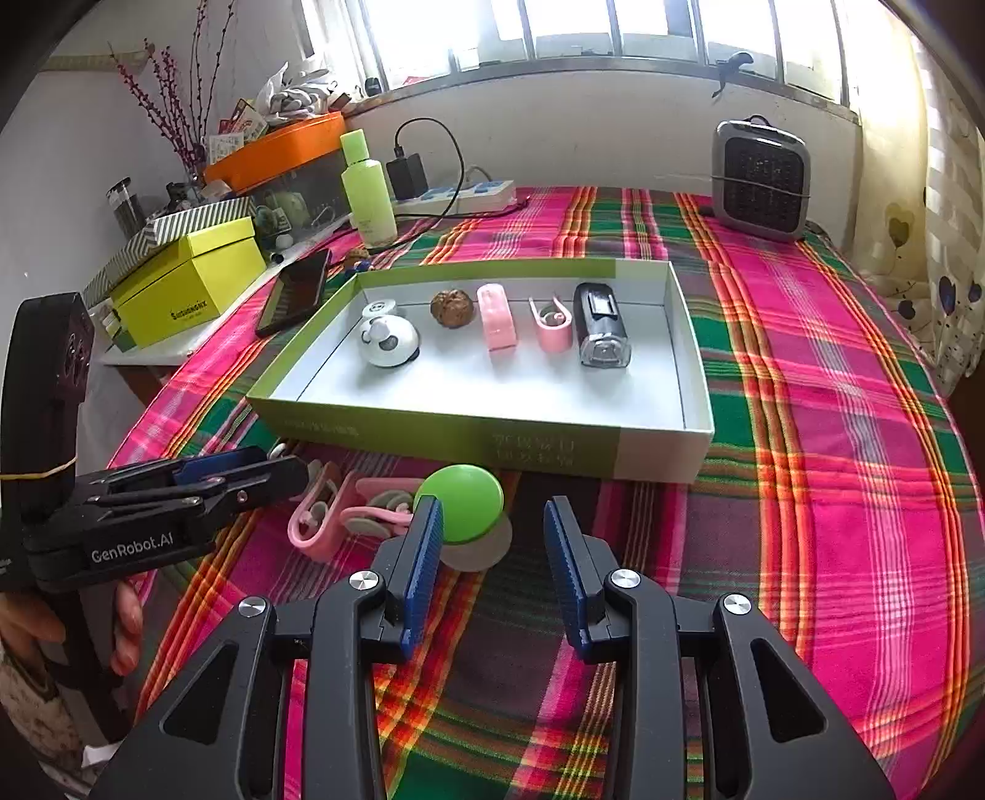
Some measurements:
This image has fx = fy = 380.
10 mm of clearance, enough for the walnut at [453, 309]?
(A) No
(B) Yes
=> A
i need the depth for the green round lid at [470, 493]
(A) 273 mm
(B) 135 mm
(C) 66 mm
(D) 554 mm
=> B
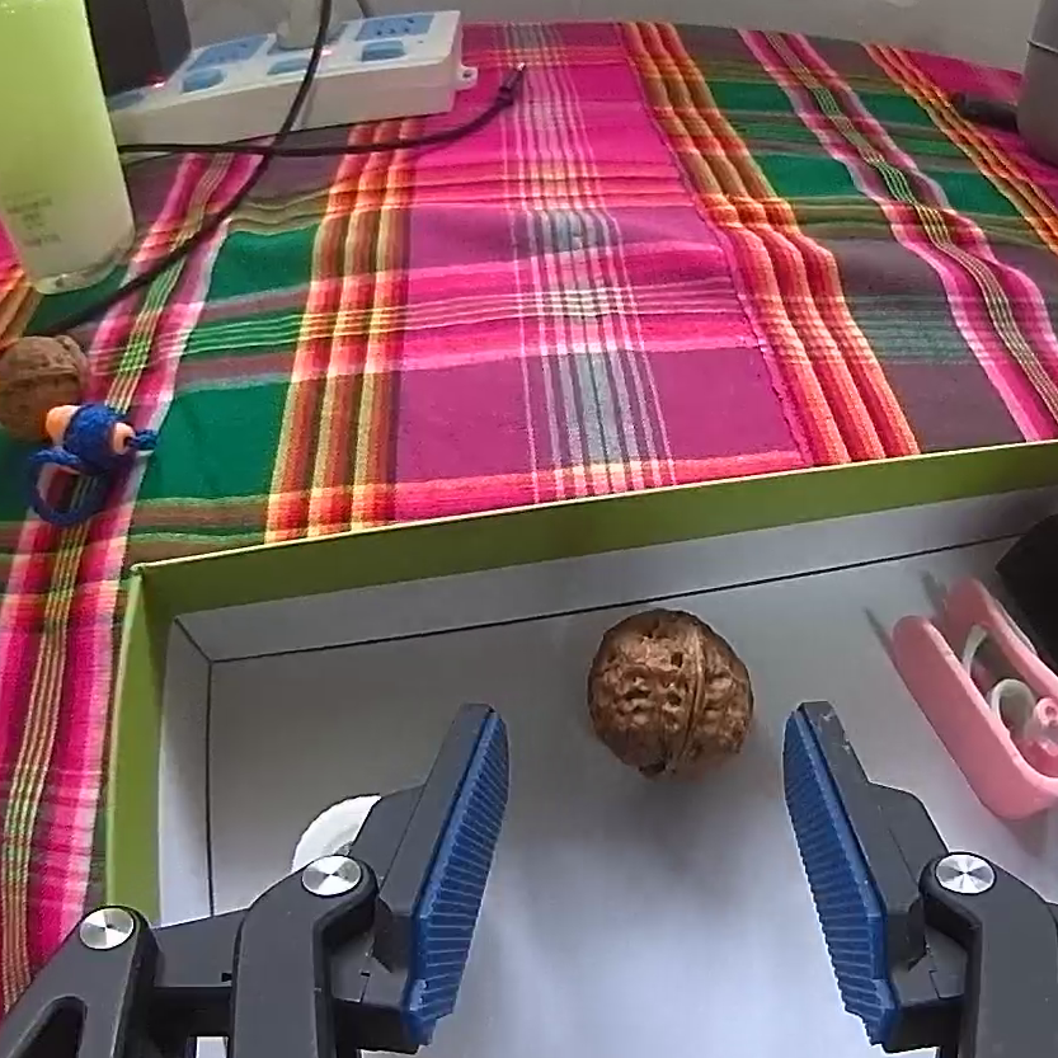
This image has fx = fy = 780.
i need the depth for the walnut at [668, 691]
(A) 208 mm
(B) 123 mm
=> B
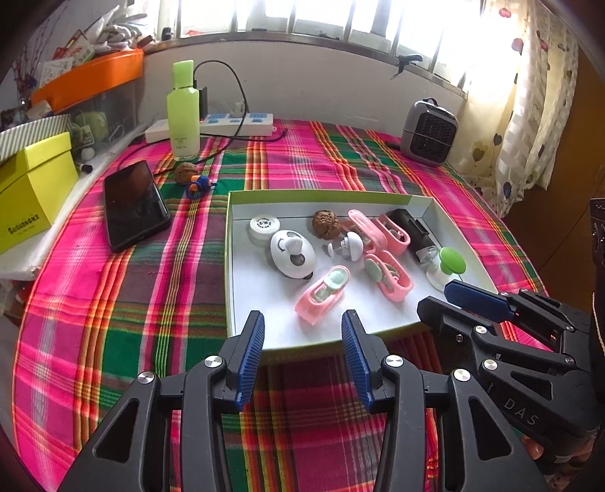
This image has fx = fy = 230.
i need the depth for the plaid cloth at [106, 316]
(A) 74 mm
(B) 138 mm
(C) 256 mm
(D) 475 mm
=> B
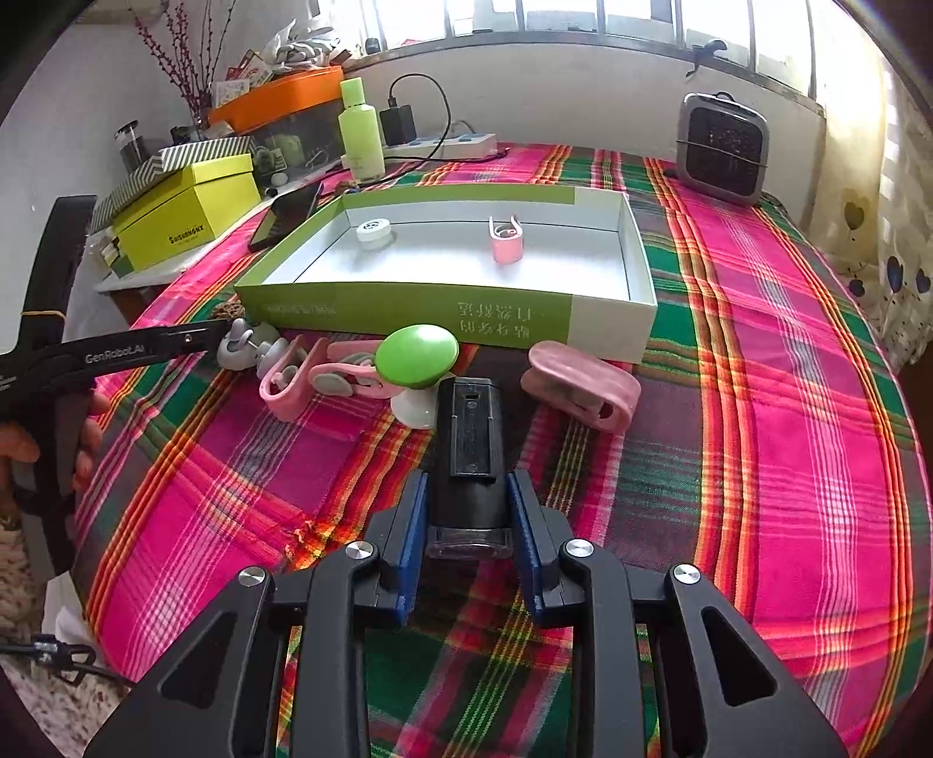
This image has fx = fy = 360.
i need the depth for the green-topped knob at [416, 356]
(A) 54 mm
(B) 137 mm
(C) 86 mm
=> B
